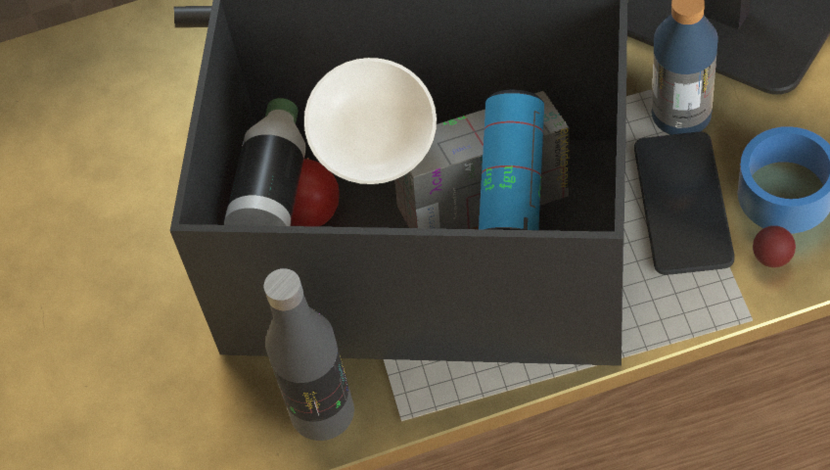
the ball seen at (773, 246) z distance from camera (feet): 5.2
direct distance the point at (426, 37)–the ball seen at (773, 246) (feet): 1.2
deeper object, the bowl seen at (370, 120) vs the point at (480, 440): point at (480, 440)
Euclidean distance the bowl seen at (370, 120) to the bottle seen at (305, 360) (feet): 0.8
line length the point at (234, 314) to the point at (480, 440) (feet): 3.3
